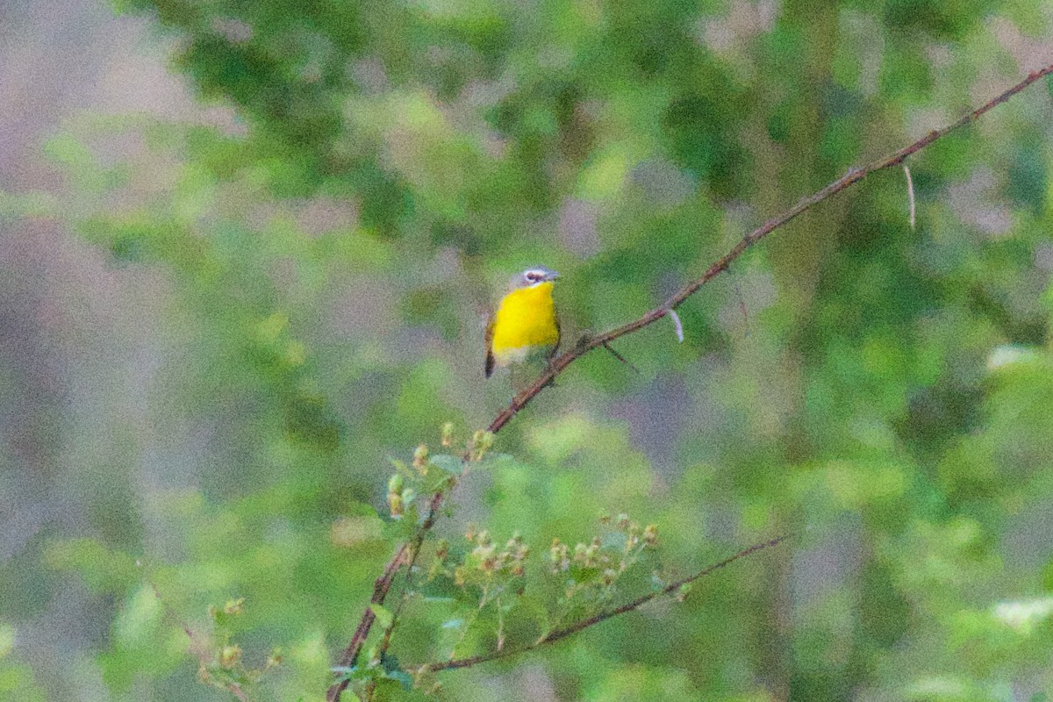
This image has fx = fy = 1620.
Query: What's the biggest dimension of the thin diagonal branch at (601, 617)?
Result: 1.2 ft
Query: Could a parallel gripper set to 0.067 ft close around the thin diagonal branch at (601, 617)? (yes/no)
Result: yes
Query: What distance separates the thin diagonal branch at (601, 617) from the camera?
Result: 4.9 ft
